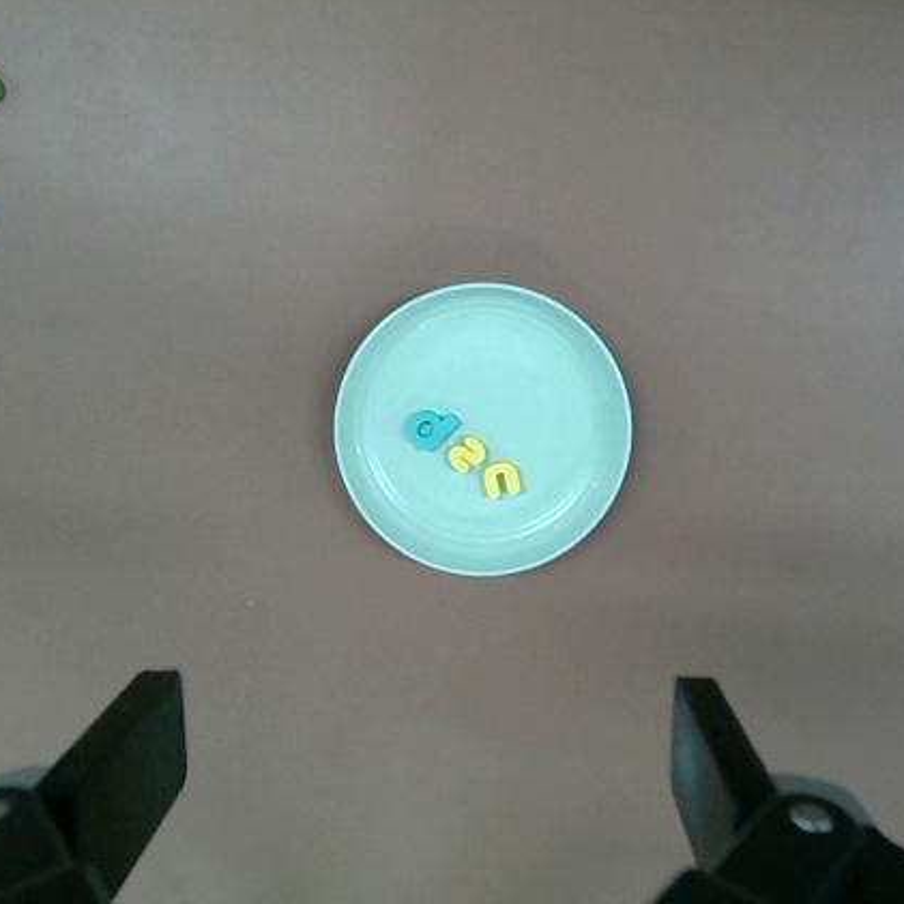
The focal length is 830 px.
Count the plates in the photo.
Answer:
There is one plate.
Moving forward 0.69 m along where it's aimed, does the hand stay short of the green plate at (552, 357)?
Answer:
No
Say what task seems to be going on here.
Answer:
A gripper seems to be picking up or placing small letter-shaped pieces on a dish.
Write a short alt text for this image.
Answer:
Gripper above small letters on a pale green plate
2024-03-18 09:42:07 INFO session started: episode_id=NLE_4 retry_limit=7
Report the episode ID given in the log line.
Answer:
The episode ID is NLE_4.
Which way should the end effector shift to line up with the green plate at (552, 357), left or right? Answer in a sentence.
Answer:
The lateral correction needed for the green plate at (552, 357) is to the right.
